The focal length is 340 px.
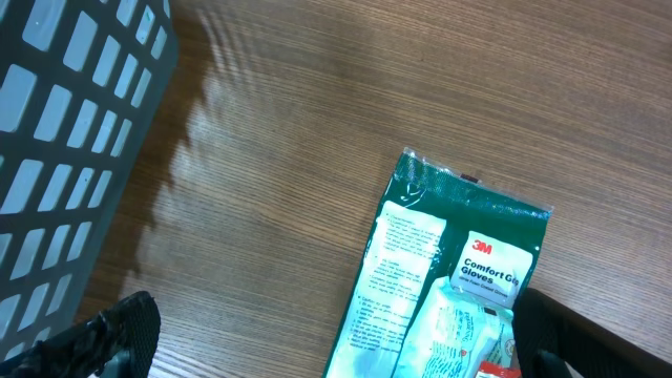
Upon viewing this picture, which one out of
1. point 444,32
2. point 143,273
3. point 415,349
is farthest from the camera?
point 444,32

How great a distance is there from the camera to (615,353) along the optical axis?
65mm

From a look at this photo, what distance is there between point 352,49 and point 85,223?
238mm

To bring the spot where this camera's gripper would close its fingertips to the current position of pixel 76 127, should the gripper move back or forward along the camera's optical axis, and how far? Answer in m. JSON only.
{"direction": "forward", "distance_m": 0.082}

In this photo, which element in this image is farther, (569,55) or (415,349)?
(569,55)

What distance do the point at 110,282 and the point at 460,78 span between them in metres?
0.337

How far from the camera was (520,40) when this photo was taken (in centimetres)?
29.7

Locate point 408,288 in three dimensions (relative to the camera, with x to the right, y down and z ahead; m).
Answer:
(0.056, 0.077, 0.267)

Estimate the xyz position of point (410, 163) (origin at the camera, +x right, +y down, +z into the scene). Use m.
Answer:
(0.060, -0.022, 0.283)

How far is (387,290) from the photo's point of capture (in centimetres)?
26.6

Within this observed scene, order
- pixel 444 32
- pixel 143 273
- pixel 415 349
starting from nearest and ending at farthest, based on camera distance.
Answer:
pixel 415 349
pixel 143 273
pixel 444 32

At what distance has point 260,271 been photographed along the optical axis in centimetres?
27.7

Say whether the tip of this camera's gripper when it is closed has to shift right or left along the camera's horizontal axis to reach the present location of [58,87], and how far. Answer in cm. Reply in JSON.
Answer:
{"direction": "left", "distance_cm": 12.7}

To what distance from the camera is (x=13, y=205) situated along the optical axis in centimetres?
15.3

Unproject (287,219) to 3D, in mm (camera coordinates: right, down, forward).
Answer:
(-41, 25, 280)

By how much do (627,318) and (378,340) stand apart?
0.217 m

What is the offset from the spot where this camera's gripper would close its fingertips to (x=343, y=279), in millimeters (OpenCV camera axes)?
(6, 40, 184)

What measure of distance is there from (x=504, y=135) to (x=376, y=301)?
177 millimetres

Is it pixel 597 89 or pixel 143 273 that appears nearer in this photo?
pixel 143 273

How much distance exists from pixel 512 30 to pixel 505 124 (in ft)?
0.276

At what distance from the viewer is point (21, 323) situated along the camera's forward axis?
194 mm

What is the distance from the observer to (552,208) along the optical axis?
0.289 meters

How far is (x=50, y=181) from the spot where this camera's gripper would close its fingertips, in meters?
0.170

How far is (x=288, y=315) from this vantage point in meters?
0.276

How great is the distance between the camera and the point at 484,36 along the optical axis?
0.296 meters

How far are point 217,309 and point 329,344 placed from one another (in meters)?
0.095
